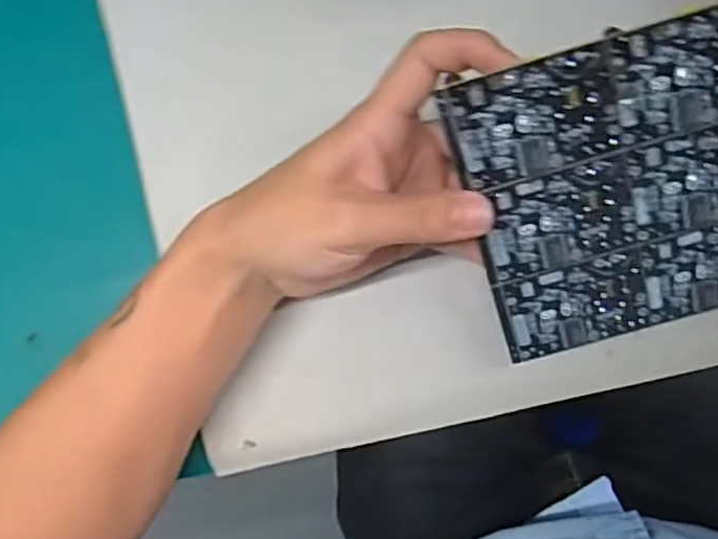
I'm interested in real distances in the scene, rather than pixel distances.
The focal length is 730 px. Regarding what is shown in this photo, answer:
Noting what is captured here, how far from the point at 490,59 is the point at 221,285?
0.153 m

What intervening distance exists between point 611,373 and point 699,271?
6.9 centimetres

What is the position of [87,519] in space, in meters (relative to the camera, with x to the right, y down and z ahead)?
(-0.124, 0.115, 0.351)

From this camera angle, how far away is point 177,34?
0.403 meters

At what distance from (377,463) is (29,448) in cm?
27.1

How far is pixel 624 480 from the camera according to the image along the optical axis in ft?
1.866

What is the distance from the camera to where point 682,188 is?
11.68 inches

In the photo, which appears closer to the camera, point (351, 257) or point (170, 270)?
point (351, 257)

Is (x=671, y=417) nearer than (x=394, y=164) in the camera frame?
No

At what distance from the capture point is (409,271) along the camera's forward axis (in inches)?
14.89

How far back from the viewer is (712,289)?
32.2cm

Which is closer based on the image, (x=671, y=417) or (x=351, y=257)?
(x=351, y=257)

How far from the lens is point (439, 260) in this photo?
1.223ft

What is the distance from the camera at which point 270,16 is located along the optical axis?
396 millimetres

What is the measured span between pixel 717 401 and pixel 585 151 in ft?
1.156

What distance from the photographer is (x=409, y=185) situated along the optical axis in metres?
0.332

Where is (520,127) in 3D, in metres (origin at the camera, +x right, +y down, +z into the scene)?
(0.065, -0.057, 0.286)

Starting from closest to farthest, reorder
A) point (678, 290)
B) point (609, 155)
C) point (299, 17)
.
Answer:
point (609, 155) < point (678, 290) < point (299, 17)

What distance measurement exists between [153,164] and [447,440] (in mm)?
281

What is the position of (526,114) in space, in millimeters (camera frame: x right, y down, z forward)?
(67, -61, 283)

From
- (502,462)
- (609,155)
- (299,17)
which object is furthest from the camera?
(502,462)

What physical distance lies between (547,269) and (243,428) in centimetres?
18.4

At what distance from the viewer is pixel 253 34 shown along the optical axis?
399mm
